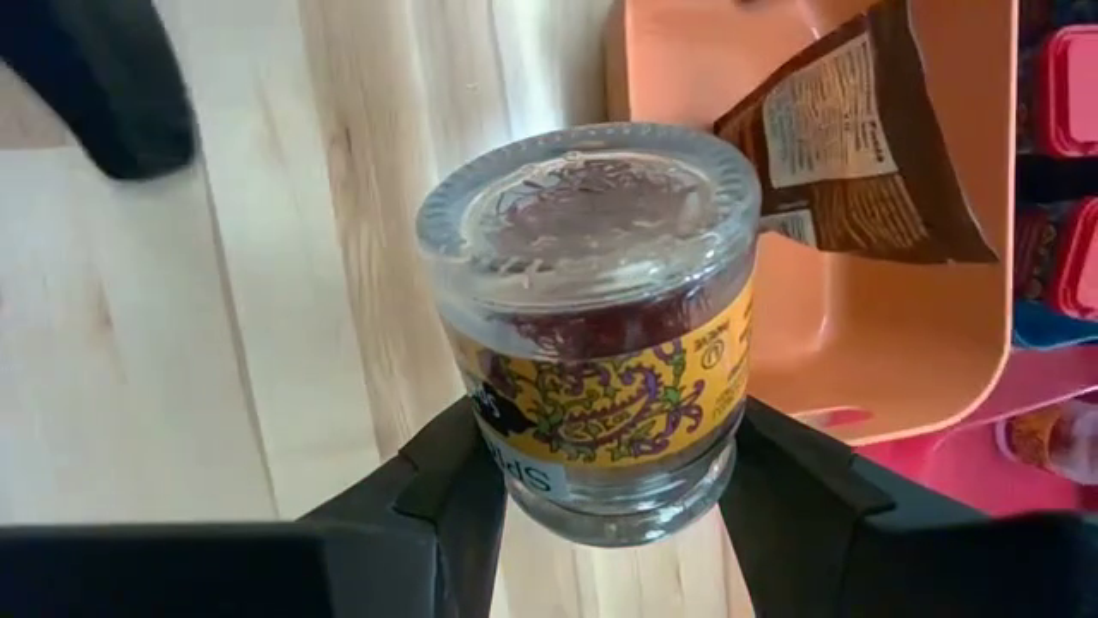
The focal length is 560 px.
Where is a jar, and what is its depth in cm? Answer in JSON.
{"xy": [585, 230], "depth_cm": 6.4}
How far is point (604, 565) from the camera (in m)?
0.260
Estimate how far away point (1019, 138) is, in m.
0.216
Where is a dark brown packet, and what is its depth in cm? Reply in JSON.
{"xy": [863, 198], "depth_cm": 18.0}
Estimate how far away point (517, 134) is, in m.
0.233
